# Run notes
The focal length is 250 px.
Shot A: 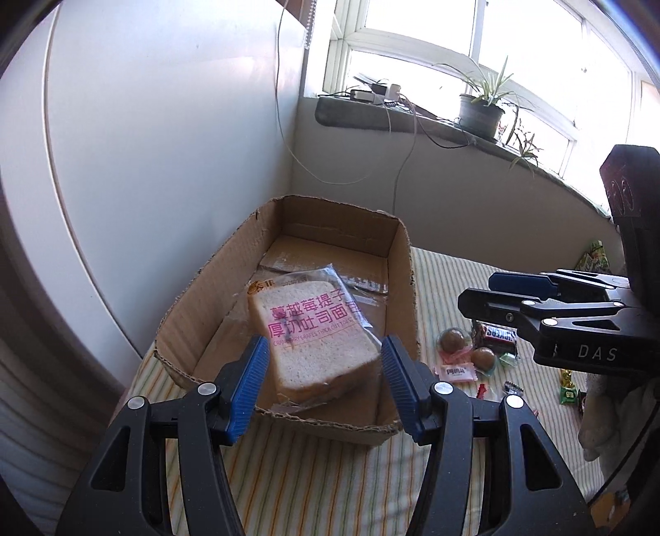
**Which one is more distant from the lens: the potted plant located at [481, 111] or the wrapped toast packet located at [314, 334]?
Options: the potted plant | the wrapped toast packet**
the potted plant

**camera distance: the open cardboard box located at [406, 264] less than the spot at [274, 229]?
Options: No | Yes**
Yes

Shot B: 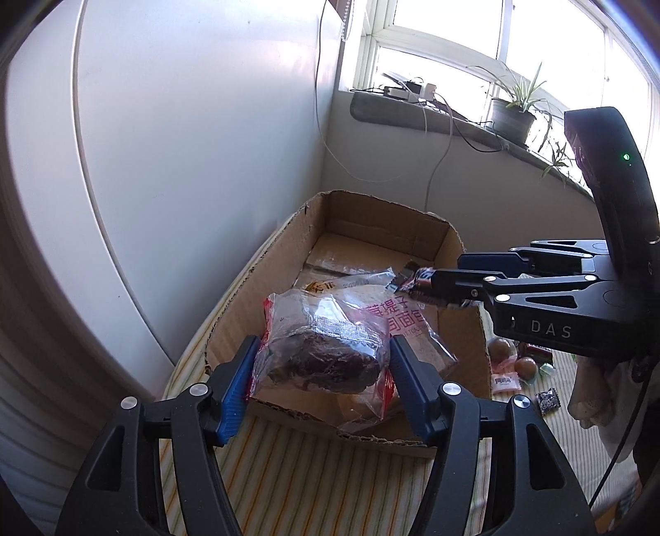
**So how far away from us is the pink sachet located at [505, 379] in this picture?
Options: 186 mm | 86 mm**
186 mm

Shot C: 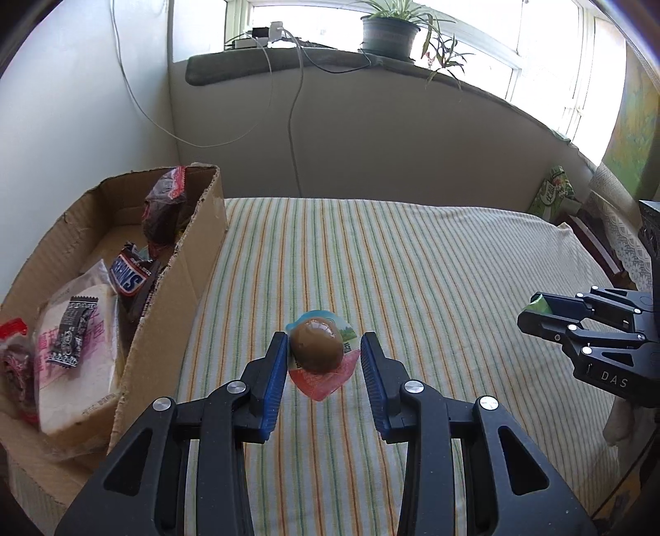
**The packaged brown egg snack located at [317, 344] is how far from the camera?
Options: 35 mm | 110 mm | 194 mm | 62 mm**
110 mm

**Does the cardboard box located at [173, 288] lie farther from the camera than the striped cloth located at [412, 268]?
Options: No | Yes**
No

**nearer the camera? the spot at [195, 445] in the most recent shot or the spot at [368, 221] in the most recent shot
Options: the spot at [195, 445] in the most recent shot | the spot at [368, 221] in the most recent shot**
the spot at [195, 445] in the most recent shot

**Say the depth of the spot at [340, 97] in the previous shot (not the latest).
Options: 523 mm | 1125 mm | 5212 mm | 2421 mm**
523 mm

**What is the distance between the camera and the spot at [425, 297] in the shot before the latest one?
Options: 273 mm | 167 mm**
167 mm

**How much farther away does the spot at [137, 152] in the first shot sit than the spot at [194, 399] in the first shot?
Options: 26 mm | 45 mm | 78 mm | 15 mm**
78 mm

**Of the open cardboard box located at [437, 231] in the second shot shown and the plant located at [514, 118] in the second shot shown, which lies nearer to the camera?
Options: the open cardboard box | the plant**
the open cardboard box

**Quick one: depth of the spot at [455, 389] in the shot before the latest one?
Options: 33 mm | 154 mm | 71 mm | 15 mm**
71 mm

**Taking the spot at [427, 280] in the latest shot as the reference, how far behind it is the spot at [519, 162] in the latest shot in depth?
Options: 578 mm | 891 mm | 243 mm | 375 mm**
375 mm

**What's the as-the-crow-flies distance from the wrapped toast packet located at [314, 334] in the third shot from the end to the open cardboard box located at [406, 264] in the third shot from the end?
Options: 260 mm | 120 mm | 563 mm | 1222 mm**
120 mm

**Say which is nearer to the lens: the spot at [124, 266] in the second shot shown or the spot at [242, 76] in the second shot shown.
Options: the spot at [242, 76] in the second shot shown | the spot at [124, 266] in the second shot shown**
the spot at [124, 266] in the second shot shown

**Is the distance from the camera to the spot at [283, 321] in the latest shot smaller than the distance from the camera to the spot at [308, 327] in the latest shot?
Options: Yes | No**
No

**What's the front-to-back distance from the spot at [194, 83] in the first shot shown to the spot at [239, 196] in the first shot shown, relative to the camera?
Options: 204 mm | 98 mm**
204 mm

